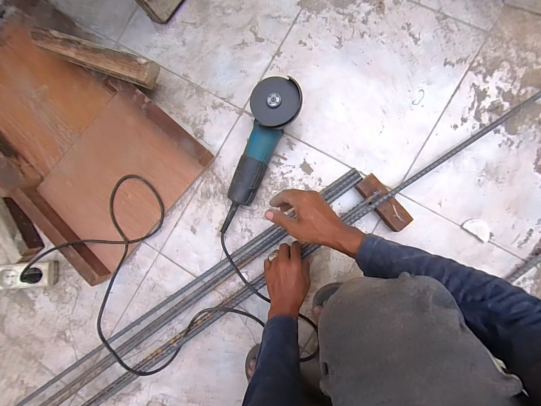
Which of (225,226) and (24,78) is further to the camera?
(24,78)

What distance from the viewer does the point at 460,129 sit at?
0.54 meters

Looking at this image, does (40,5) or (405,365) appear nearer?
(405,365)

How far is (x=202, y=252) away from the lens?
59.9 centimetres

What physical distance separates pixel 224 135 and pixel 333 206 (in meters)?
0.31

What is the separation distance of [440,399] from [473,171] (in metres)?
0.54

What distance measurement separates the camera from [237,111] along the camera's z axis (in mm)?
615

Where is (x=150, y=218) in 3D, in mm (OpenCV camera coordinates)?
(-293, 38, 615)

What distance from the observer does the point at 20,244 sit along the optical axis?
2.058 feet

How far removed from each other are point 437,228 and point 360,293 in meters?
0.44

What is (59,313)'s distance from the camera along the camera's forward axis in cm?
64.3

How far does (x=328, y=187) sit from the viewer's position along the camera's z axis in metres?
0.57

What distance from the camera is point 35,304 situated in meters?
0.66

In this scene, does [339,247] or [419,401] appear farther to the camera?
[339,247]

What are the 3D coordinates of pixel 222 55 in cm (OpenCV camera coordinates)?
(-12.0, -36.7, 63.1)

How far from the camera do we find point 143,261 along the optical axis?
623 millimetres

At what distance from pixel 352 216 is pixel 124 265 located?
554 millimetres

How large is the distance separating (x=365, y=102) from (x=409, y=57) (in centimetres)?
13.9

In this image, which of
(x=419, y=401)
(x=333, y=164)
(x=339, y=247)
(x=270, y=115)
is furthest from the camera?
(x=333, y=164)

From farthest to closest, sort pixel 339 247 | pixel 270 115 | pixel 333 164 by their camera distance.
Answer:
pixel 333 164 > pixel 270 115 > pixel 339 247

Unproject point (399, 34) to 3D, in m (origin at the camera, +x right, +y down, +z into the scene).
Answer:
(0.294, -0.383, 0.577)

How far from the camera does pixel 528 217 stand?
20.19 inches

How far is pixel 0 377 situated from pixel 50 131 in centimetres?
64.8
